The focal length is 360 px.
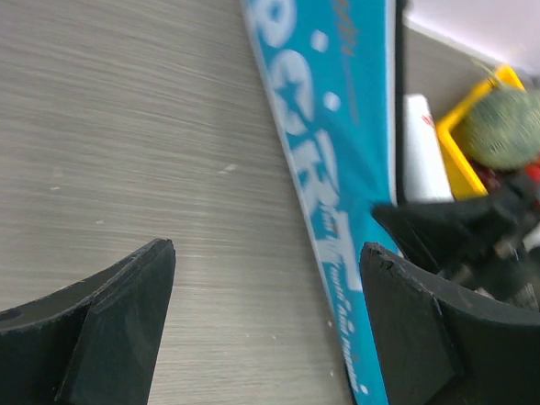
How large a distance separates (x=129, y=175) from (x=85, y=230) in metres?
0.074

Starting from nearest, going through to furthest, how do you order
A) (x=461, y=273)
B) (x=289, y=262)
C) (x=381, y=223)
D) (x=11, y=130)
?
(x=461, y=273), (x=381, y=223), (x=11, y=130), (x=289, y=262)

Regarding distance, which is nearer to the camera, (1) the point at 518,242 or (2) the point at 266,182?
(1) the point at 518,242

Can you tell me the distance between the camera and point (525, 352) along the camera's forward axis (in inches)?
2.06

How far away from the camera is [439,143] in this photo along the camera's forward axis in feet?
1.798

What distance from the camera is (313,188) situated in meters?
0.409

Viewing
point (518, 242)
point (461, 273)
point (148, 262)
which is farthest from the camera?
point (461, 273)

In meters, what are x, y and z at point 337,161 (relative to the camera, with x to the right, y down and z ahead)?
(0.068, -0.041, 0.361)

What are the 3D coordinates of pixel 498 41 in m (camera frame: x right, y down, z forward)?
(0.444, -0.312, 0.690)

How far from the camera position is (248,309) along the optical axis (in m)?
0.428

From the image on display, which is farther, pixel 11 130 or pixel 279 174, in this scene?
pixel 279 174

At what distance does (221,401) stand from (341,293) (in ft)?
0.589

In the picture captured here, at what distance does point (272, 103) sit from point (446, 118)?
274mm

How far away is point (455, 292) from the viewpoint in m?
0.090

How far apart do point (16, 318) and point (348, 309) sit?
360 mm

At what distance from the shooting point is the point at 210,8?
0.486 metres

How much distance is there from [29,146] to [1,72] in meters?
0.083

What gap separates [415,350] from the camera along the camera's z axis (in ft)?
0.303

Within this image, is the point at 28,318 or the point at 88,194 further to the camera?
the point at 88,194

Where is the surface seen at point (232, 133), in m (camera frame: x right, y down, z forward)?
(-0.047, -0.088, 0.463)

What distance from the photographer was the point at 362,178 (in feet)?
1.099

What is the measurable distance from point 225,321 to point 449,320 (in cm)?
36.9

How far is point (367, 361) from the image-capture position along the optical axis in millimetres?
383
